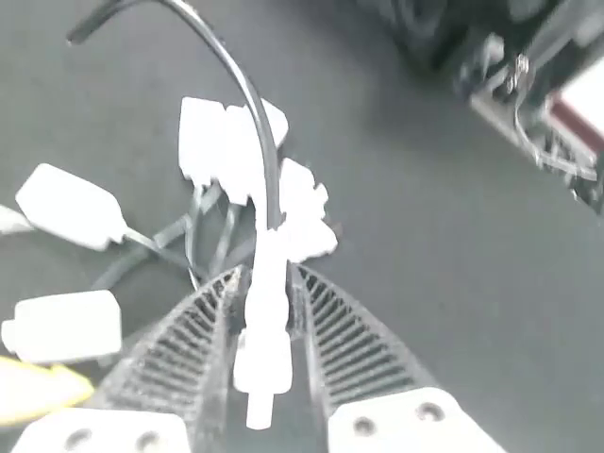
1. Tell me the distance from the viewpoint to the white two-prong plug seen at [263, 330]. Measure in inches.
roughly 4.7 inches
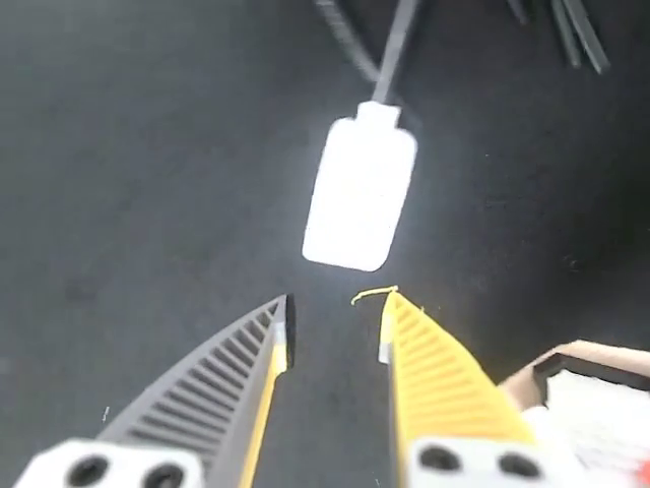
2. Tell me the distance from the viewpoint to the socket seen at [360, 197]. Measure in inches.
roughly 6.9 inches
